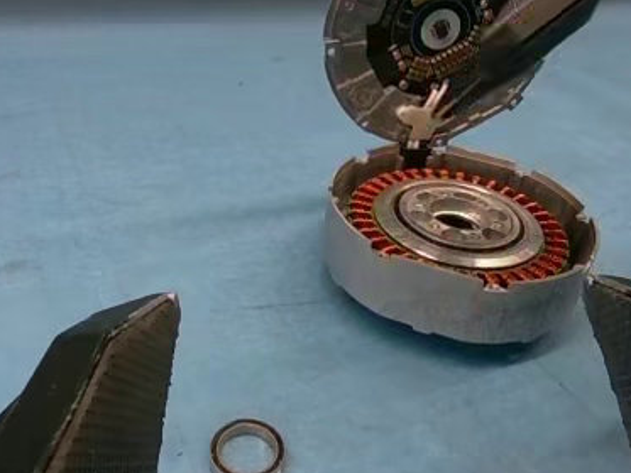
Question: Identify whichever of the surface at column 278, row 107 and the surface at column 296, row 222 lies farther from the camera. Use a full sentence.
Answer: Of the surface at column 278, row 107 and the surface at column 296, row 222, the one farther from the camera is the surface at column 278, row 107.

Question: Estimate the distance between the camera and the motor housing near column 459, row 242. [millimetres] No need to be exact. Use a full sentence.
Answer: Looking through the camera, the motor housing near column 459, row 242 is about 220 mm away.

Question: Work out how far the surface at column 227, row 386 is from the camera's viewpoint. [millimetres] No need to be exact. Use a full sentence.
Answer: The camera sees the surface at column 227, row 386 at a depth of 197 mm.

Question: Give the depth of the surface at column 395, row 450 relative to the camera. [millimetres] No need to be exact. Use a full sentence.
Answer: The distance between the camera and the surface at column 395, row 450 comes out to 184 mm.

